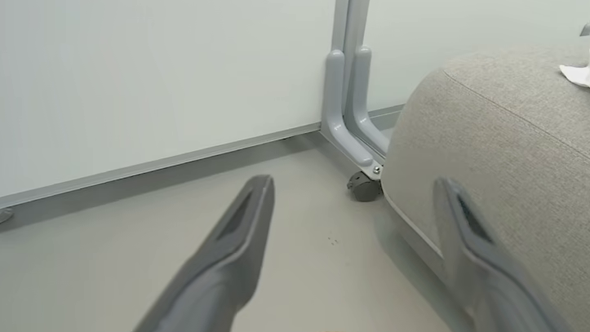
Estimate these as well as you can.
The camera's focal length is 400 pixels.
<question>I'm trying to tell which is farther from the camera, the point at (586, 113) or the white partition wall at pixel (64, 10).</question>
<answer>white partition wall at pixel (64, 10)</answer>
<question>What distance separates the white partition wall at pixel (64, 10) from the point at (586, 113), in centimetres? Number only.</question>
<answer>62.8</answer>
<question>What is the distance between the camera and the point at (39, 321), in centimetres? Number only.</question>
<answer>55.2</answer>
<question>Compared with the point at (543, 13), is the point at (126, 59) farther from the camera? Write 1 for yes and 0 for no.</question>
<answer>0</answer>
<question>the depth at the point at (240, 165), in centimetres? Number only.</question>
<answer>83.5</answer>
